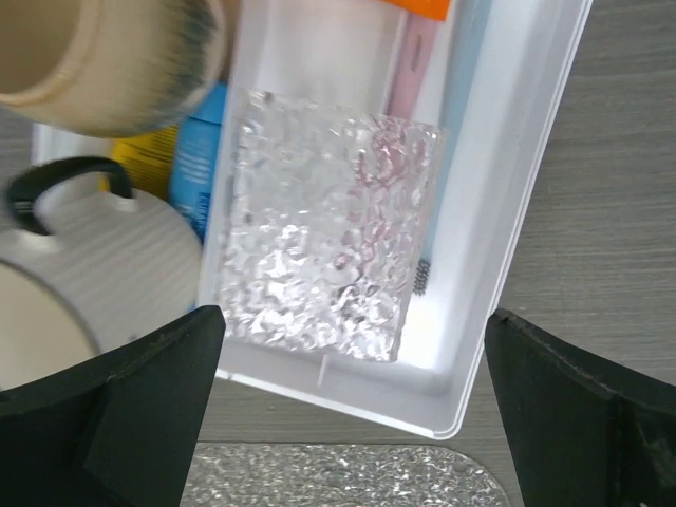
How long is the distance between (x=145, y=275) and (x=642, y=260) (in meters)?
0.270

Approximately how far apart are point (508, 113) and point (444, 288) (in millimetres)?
106

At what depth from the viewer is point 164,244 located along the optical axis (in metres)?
0.242

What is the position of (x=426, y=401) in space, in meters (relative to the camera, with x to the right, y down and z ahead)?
(0.055, 0.092, 0.280)

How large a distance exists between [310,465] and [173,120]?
0.242 m

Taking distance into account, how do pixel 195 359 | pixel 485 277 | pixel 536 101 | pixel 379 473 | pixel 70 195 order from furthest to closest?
1. pixel 379 473
2. pixel 485 277
3. pixel 536 101
4. pixel 70 195
5. pixel 195 359

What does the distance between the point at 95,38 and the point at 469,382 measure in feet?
0.742

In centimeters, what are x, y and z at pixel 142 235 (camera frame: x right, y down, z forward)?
(-9.7, -0.9, 23.2)

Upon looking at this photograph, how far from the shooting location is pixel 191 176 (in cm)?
26.0

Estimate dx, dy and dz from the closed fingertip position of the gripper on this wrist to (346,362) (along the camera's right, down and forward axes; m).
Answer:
(0.002, 0.051, 0.146)

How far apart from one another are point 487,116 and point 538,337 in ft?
0.575

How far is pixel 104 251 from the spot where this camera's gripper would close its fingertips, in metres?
0.127

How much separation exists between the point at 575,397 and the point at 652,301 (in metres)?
0.221

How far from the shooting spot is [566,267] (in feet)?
0.858

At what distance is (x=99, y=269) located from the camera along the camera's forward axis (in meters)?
0.204

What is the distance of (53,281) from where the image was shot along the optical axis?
7.32 inches

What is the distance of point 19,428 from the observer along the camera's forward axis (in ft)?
0.204

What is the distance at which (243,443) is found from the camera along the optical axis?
326mm

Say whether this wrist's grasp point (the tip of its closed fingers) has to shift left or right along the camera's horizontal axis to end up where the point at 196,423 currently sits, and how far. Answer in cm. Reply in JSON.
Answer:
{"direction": "left", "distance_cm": 4.3}

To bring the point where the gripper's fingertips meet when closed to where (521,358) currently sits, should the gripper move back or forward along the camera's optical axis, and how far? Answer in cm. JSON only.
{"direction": "back", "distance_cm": 3.7}

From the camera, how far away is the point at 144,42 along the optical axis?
16.9cm

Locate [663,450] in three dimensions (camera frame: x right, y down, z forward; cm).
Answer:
(4.5, 2.7, 5.9)

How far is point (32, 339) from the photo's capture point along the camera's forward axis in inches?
8.00

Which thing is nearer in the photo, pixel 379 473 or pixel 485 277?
pixel 485 277

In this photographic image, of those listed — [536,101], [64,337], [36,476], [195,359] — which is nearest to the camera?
[36,476]

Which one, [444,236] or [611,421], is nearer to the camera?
[611,421]

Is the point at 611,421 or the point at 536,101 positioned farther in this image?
the point at 536,101
